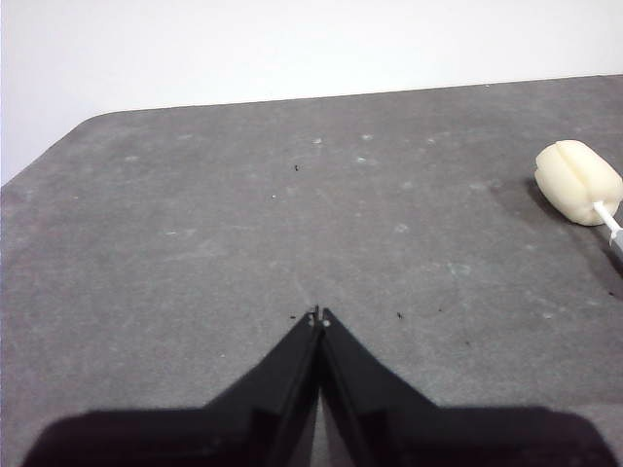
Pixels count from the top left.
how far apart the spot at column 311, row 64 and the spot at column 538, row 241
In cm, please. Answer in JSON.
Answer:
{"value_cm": 46.8}
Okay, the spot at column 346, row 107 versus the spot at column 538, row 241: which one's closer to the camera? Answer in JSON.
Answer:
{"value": "spot at column 538, row 241"}
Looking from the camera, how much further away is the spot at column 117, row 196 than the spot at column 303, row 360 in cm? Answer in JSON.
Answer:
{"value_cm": 37.1}
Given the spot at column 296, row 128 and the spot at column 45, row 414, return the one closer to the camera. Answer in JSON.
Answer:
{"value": "spot at column 45, row 414"}
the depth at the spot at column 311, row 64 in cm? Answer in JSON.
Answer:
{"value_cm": 68.9}
